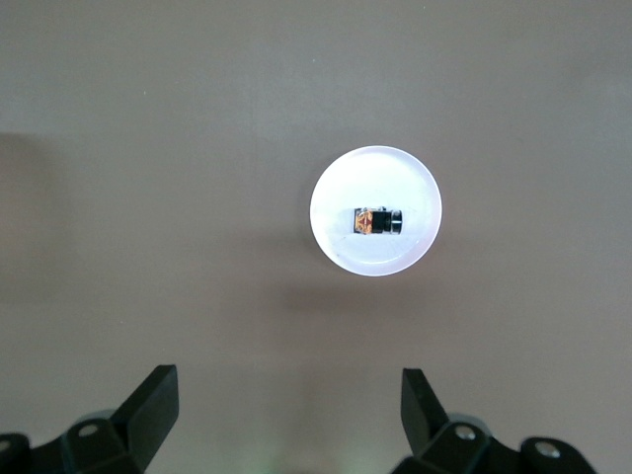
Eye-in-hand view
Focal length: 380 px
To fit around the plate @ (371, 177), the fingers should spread 18.8 cm.
